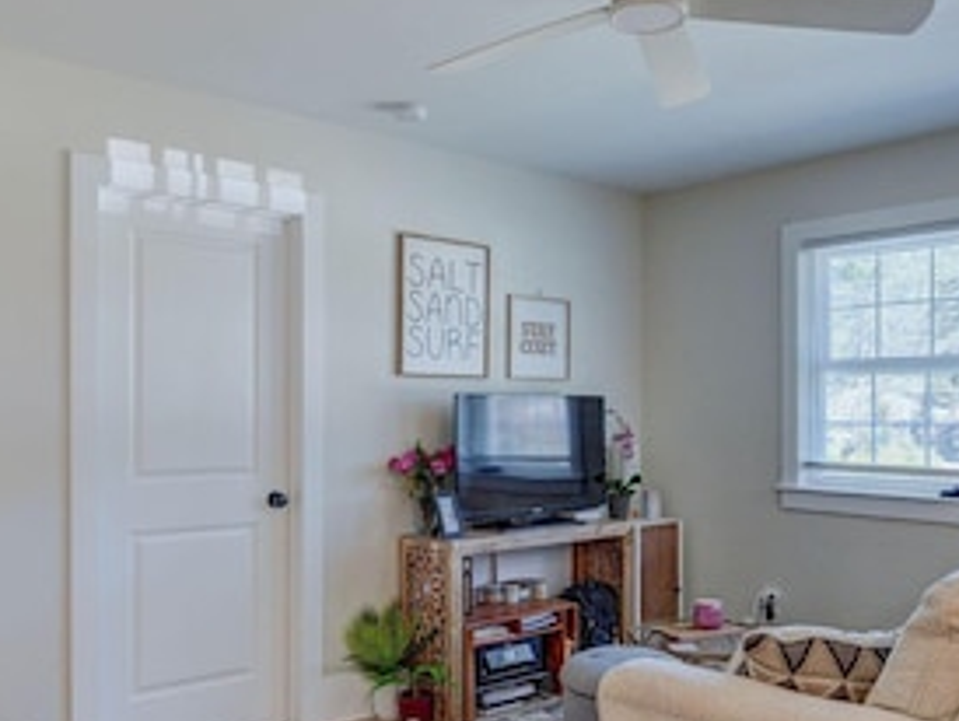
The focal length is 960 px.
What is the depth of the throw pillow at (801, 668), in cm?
203.5
